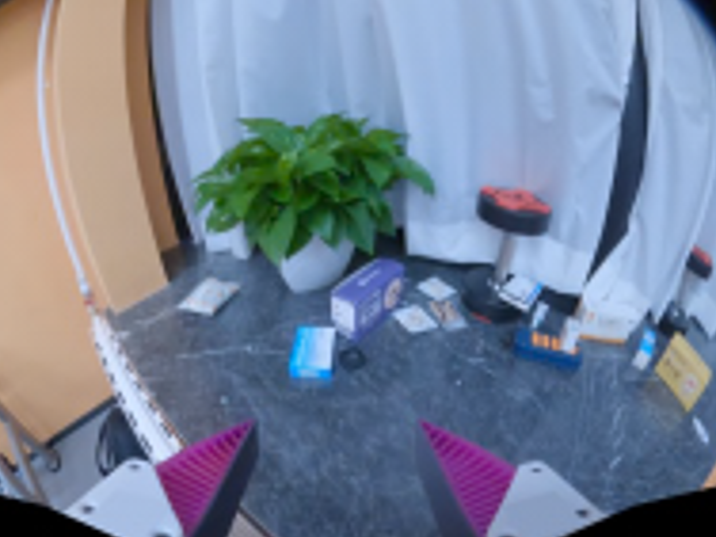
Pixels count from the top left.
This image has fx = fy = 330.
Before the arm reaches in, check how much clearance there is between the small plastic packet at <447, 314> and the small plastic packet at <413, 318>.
1.7 centimeters
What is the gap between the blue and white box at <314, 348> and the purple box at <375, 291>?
1.4 centimeters
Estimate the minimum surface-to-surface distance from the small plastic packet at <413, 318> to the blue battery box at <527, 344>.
17.0 centimeters
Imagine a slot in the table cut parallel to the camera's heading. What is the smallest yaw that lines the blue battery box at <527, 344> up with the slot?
66 deg
